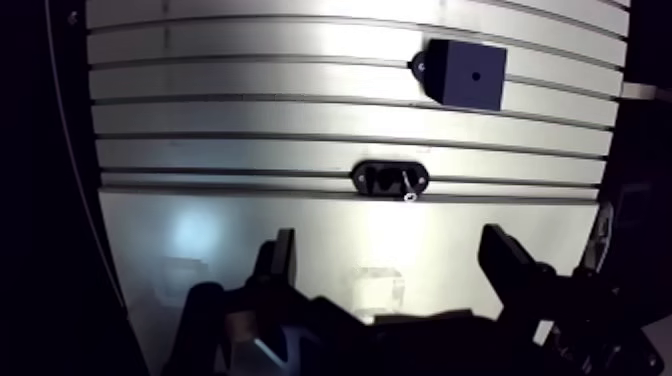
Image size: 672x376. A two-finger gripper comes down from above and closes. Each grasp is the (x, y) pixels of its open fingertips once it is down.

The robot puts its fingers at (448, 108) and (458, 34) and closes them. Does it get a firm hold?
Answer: Yes

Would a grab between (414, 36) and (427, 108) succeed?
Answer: No

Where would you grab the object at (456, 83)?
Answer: [[455, 109], [460, 35]]

